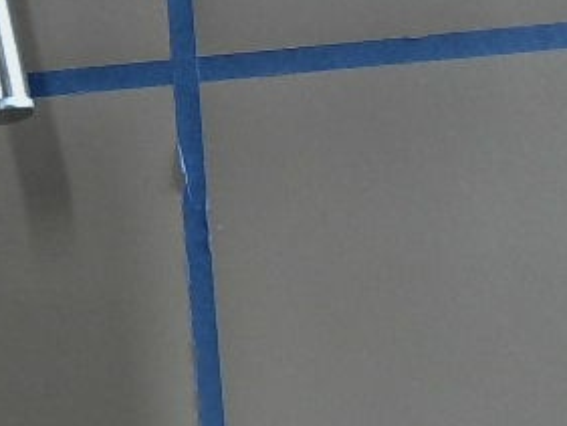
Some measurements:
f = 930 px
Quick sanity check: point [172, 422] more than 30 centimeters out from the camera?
yes
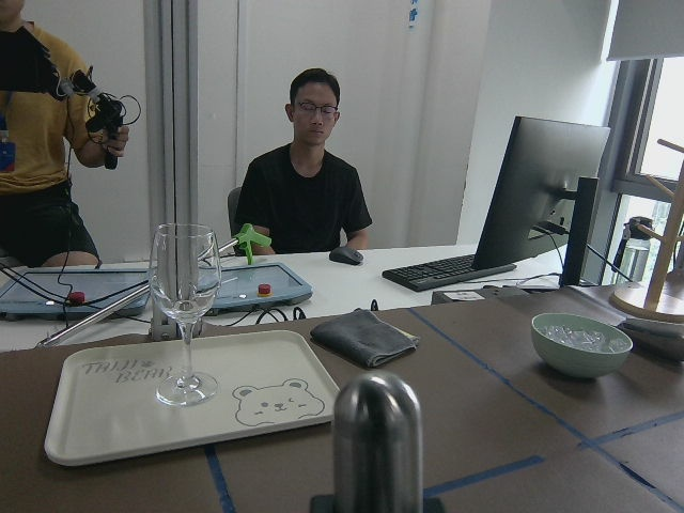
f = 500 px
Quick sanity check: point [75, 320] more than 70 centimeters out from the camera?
yes
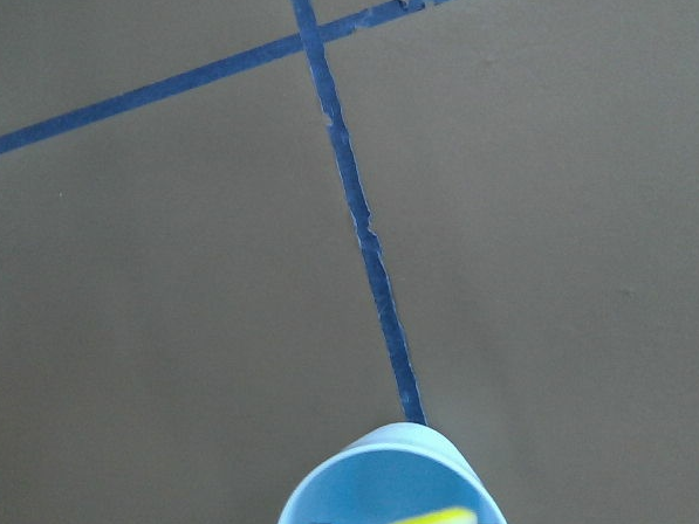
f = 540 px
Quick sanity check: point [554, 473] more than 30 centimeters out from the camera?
no
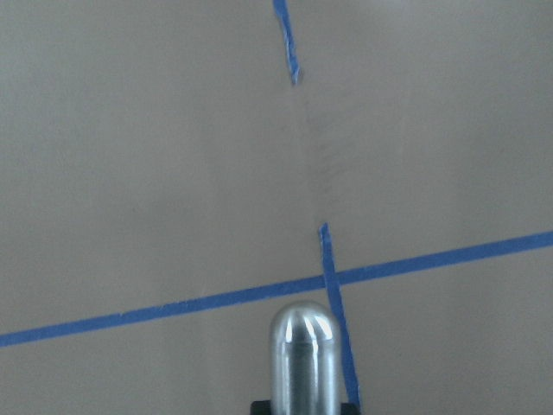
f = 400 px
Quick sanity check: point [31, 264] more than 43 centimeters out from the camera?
no
